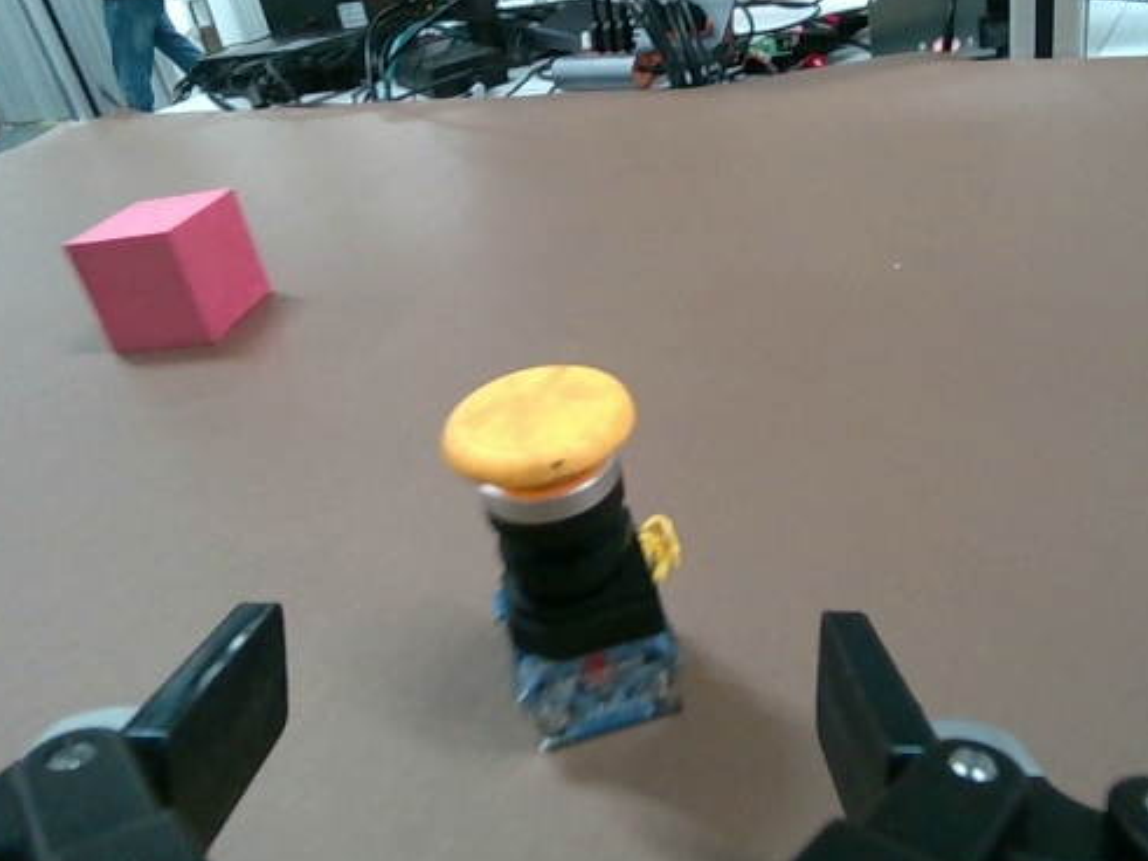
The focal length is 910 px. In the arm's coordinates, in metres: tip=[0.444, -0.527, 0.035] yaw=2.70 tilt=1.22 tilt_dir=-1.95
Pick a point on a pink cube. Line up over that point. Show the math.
Pink cube: pixel (169, 267)
Going straight down, the gripper lands at: (598, 811)
Offset right in the picture: about -0.194 m
Offset up in the picture: about 0.268 m
Picture right, in the arm's axes = (cos(yaw), sin(yaw)) = (cos(2.70), sin(2.70)) = (-0.904, 0.427)
Picture up, in the arm's axes = (-sin(yaw), cos(yaw)) = (-0.427, -0.904)
Move = offset right * picture right + offset up * picture up = -0.194 * (-0.904, 0.427) + 0.268 * (-0.427, -0.904) = (0.061, -0.325) m
Target = tip + move = (0.444, -0.527) + (0.061, -0.325) = (0.505, -0.852) m
Distance to move = sqrt(0.061^2 + (-0.325)^2) = 0.331 m
Lined up before moving (within 0.02 m)? 0.331 >= 0.02, so no
